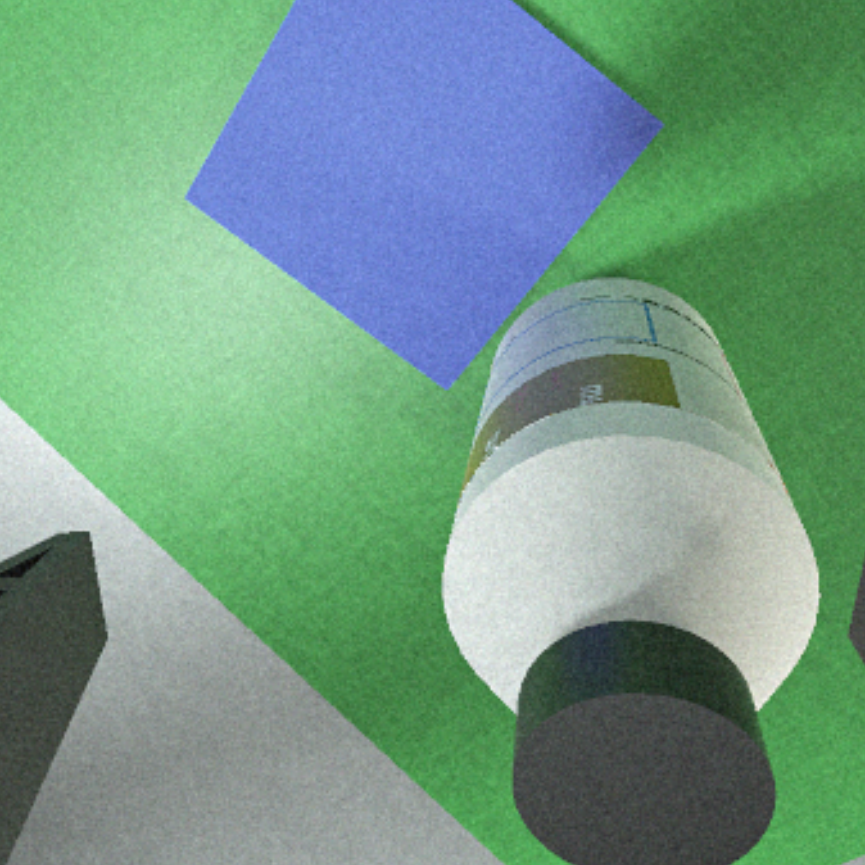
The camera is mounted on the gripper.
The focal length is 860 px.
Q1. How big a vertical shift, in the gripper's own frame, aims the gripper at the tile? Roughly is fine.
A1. Up by 4 centimetres.

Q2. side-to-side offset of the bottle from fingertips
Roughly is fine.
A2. Right by 2 centimetres.

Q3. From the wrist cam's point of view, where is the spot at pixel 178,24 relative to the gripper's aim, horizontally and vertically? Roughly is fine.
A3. Left by 6 centimetres, then up by 7 centimetres.

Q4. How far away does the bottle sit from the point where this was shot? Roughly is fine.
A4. 11 centimetres.

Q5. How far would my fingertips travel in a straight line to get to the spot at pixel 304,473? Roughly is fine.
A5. 14 centimetres.

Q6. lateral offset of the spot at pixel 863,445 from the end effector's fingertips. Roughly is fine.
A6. Right by 10 centimetres.

